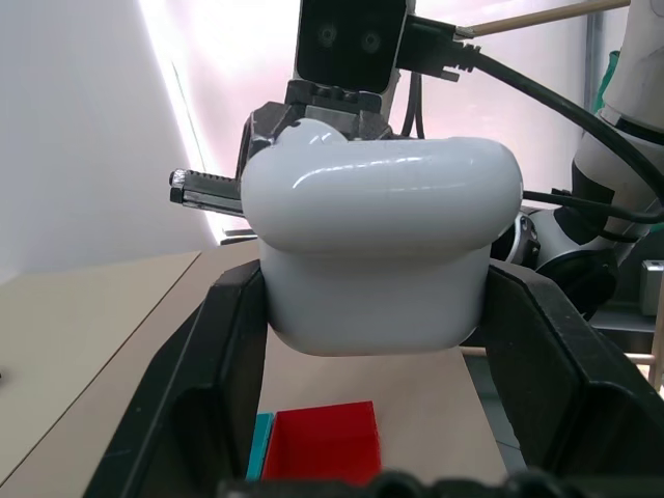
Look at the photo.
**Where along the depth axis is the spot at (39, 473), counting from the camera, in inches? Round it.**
roughly 13 inches

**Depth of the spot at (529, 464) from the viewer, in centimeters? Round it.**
roughly 7 centimeters

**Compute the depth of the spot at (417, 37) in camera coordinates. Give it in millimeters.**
roughly 162 millimeters

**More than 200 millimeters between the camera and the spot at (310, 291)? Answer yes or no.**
no

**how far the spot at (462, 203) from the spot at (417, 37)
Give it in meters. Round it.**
roughly 0.12 meters

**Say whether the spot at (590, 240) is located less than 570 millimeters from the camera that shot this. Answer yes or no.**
yes

